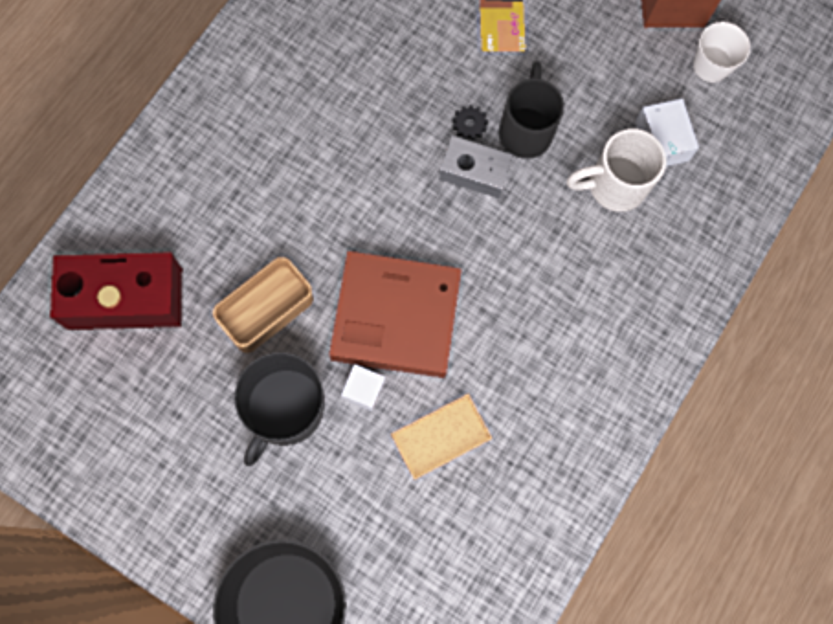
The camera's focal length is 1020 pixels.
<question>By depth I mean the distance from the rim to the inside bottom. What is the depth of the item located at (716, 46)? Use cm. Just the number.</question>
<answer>4.5</answer>
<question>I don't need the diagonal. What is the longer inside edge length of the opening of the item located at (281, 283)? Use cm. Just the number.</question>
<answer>9.9</answer>
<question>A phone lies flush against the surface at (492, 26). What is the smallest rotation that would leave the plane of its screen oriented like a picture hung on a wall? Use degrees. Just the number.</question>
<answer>90</answer>
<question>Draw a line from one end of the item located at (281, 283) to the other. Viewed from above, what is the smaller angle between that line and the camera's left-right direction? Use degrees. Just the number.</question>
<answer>40</answer>
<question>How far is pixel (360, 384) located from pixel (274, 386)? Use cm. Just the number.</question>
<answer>10.1</answer>
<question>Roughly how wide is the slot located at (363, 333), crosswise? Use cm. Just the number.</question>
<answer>2.4</answer>
